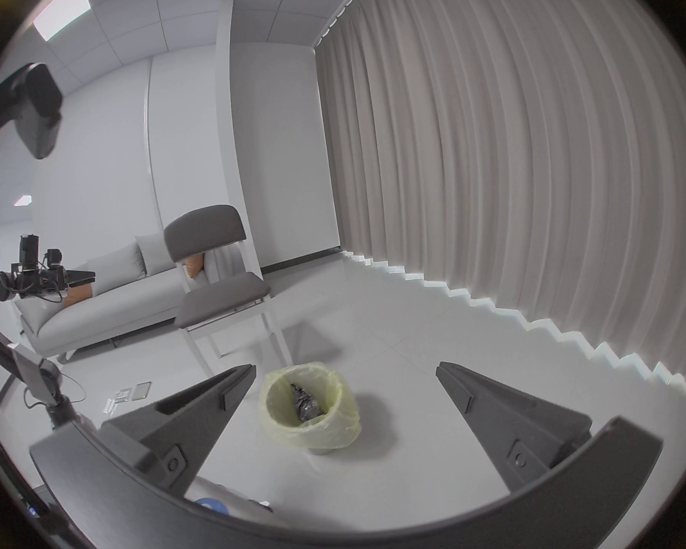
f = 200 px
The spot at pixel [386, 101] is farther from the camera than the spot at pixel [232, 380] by 120.2cm.
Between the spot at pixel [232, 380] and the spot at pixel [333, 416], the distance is 48.1cm.
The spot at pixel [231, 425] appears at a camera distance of 60.5cm.
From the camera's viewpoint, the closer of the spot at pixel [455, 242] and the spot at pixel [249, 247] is the spot at pixel [455, 242].
